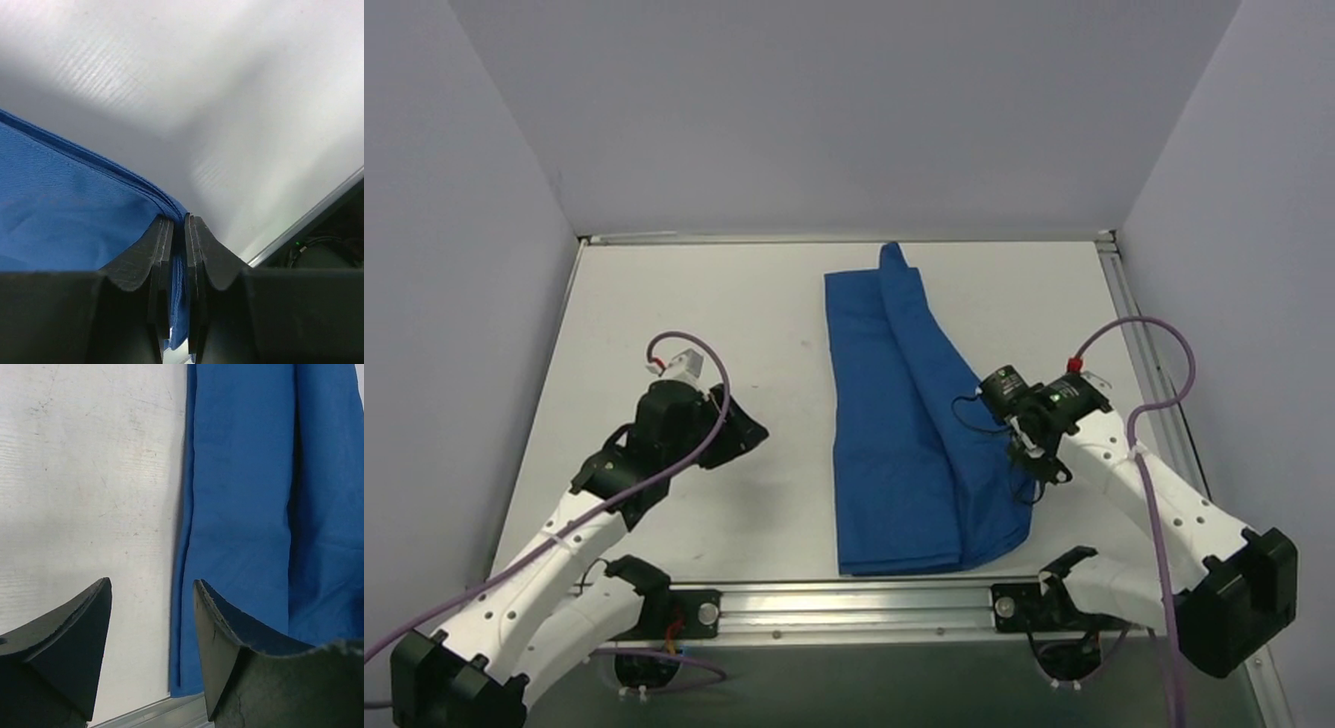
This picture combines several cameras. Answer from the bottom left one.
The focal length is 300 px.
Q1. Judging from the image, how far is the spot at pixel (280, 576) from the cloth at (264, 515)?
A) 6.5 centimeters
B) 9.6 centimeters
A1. B)

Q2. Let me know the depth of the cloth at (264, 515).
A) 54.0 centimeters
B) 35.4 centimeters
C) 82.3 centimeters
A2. B)

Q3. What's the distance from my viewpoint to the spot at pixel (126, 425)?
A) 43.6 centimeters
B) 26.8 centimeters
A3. B)

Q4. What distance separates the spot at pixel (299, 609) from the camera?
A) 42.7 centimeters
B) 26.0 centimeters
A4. A)

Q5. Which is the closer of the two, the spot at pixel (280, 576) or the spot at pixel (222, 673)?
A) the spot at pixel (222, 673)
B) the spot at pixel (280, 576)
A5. A)

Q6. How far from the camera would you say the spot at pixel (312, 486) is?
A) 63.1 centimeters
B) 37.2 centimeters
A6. B)

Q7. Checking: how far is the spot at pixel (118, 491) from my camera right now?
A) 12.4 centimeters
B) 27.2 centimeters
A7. B)

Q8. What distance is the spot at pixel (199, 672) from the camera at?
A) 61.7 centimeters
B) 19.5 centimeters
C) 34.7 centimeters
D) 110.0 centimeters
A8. C)

